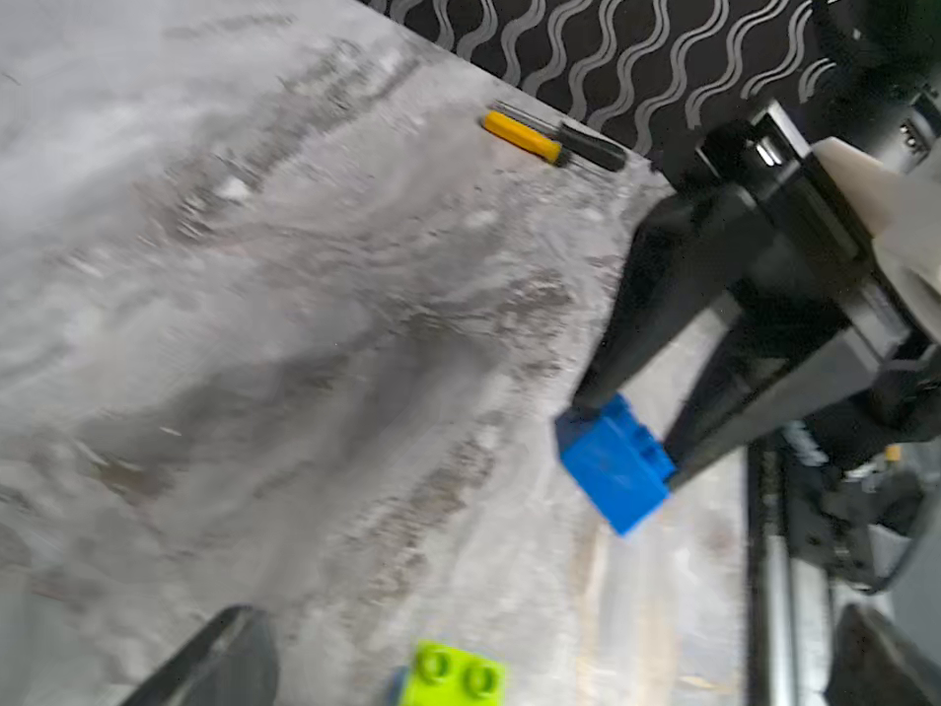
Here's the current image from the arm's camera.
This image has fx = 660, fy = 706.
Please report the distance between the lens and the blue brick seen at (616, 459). Roughly 8.2 in.
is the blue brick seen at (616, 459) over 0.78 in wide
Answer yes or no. yes
